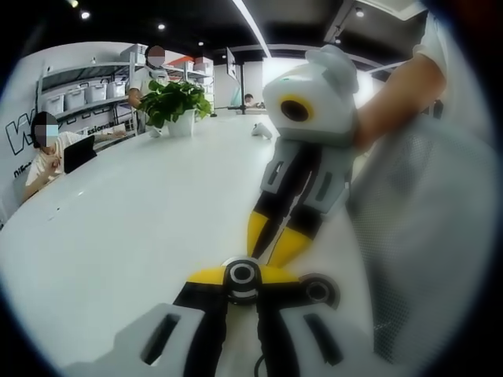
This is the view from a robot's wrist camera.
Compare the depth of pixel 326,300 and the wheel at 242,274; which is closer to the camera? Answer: Pixel 326,300
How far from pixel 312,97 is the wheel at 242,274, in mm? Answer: 148 mm
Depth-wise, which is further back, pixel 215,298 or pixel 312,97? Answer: Pixel 312,97
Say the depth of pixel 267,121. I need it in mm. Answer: 1111 mm
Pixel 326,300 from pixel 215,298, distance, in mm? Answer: 84 mm
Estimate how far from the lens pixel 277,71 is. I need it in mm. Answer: 4480 mm
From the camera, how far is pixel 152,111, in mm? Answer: 615 mm
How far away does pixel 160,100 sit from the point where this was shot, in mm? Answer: 585 mm
